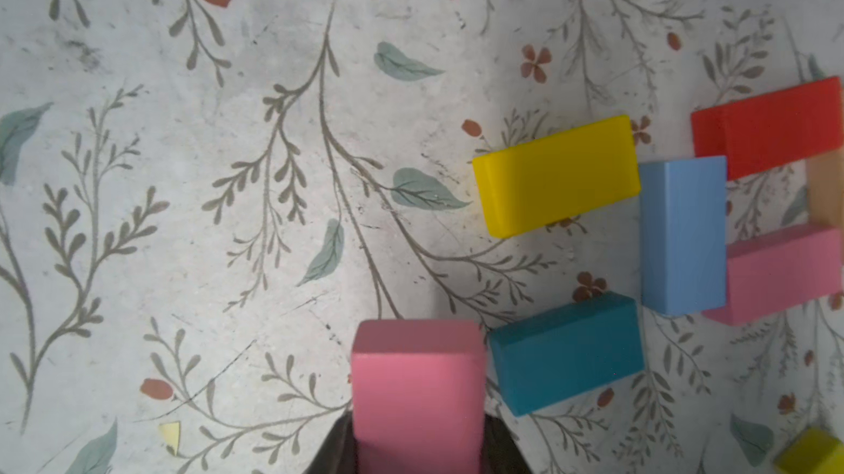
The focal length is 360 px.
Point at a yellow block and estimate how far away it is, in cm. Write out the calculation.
Location: (563, 174)
Edges: (547, 137), (571, 216)
Apparent size = √((571 - 547)² + (216 - 137)²) = 83 px
Physical size ≈ 2.9 cm
Depth = focal length · physical size / apparent size = 360 · 2.9 / 83 = 12.6 cm
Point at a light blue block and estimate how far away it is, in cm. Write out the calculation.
Location: (682, 185)
Edges: (682, 160), (685, 314)
Apparent size = √((685 - 682)² + (314 - 160)²) = 154 px
Physical size ≈ 6.0 cm
Depth = focal length · physical size / apparent size = 360 · 6.0 / 154 = 14.0 cm
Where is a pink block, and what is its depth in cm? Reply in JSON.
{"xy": [783, 266], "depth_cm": 15.9}
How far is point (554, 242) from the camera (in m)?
0.155
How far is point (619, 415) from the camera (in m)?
0.168
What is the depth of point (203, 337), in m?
0.133
